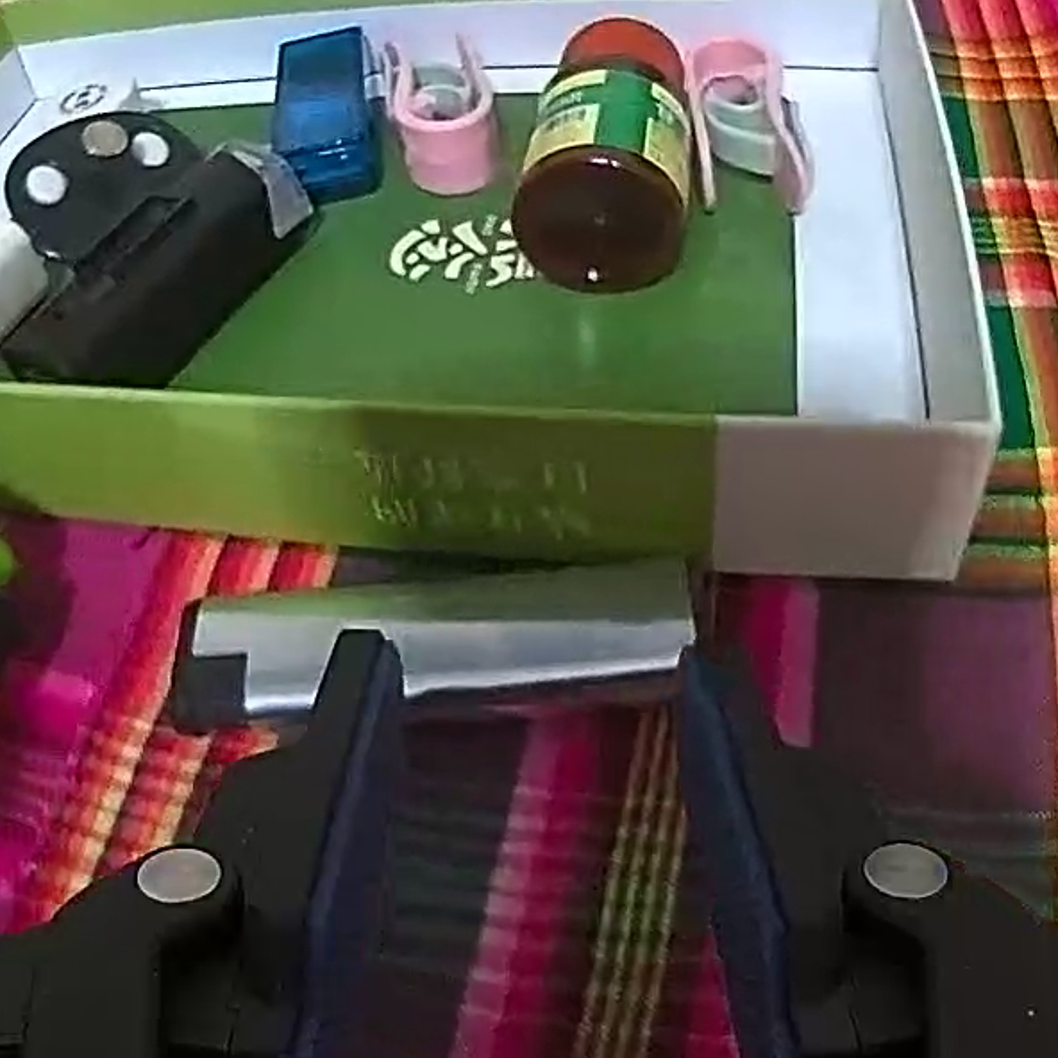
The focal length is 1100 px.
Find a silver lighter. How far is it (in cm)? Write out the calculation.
Location: (449, 647)
Opposite edges: (180, 665), (692, 614)
Size in pixels = √((692 - 180)² + (665 - 614)²) = 515 px
True size ≈ 7.4 cm
Distance = focal length · true size / size in pixels = 1100 · 7.4 / 515 = 15.8 cm
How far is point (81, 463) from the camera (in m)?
0.169
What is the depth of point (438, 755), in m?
0.150
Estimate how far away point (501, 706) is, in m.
0.147
